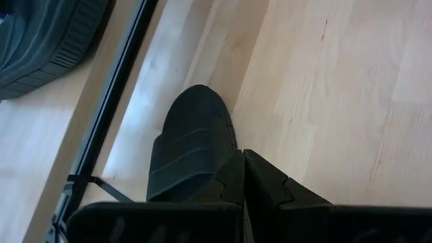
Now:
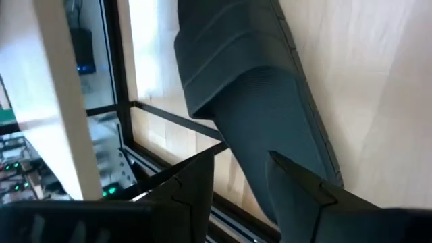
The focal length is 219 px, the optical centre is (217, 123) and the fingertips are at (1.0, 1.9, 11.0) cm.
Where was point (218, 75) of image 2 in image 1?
[177, 173]
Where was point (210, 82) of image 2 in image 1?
[170, 176]
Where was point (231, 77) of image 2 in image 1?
[186, 176]
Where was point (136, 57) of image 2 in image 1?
[117, 140]
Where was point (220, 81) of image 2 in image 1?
[178, 177]
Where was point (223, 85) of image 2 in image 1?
[179, 181]
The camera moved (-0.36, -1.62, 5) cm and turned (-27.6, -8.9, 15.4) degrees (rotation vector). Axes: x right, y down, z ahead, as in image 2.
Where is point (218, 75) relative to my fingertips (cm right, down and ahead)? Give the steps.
In image 1: (177, 173)
Lens distortion: small
Without the rotation = (177, 173) rotated by (27.6, 8.9, -15.4) degrees = (212, 71)
Parallax in x = 212 − 218 = -6 px, too small to triangulate
Estimated depth ≈ 14.0 cm
Right of the camera = (x − centre x) × depth / focal length = (218 − 217) × 14.0 / 219 = 0.1 cm
Down from the camera = (y − centre y) × depth / focal length = (75 − 123) × 14.0 / 219 = -3.1 cm
From the fingertips = (right, down, depth) − fingertips = (0.1, -3.1, 14.0) − (1.0, 1.9, 11.0) = (-0.9, -5.0, 3.0) cm
Is that point where the fingertips would close? no
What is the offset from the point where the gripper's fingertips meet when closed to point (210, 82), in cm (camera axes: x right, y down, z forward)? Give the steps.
In image 1: (170, 176)
Lens distortion: small
Without the rotation = (170, 176) rotated by (27.6, 8.9, -15.4) degrees = (206, 75)
Parallax in y = 75 − 82 = -7 px, too small to triangulate
Estimated depth ≈ 14.5 cm
Right of the camera = (x − centre x) × depth / focal length = (210 − 217) × 14.5 / 219 = -0.5 cm
Down from the camera = (y − centre y) × depth / focal length = (82 − 123) × 14.5 / 219 = -2.7 cm
From the fingertips = (right, down, depth) − fingertips = (-0.5, -2.7, 14.5) − (1.0, 1.9, 11.0) = (-1.5, -4.6, 3.5) cm
Is that point where the fingertips would close? no
